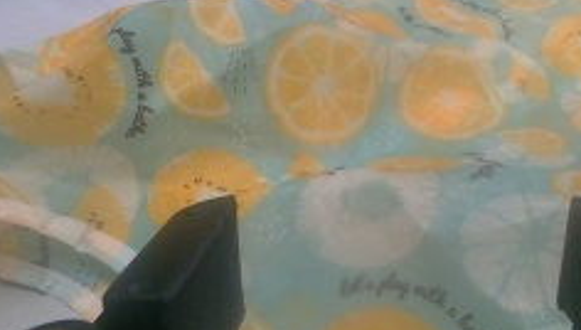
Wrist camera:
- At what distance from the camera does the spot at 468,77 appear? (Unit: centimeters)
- 24.8 centimeters
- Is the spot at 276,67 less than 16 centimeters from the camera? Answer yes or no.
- no
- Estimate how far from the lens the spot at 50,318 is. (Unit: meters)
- 0.189 meters
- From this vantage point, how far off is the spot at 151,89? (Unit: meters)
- 0.214 meters
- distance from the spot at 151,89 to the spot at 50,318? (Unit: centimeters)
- 9.0 centimeters
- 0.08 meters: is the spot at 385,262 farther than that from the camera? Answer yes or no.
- yes
